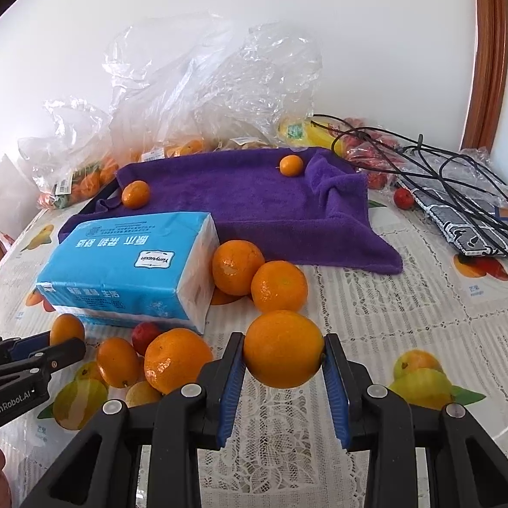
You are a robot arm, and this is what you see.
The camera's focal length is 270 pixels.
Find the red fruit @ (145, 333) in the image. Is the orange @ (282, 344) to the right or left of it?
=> right
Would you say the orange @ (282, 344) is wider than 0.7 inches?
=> yep
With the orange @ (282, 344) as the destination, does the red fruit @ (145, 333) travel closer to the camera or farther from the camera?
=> closer
